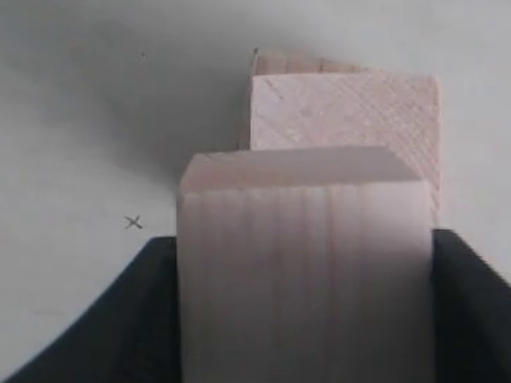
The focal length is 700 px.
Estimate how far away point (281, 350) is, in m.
0.08
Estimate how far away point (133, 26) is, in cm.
36.6
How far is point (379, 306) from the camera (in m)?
0.11
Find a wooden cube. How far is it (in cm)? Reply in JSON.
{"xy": [303, 247], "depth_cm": 10.7}
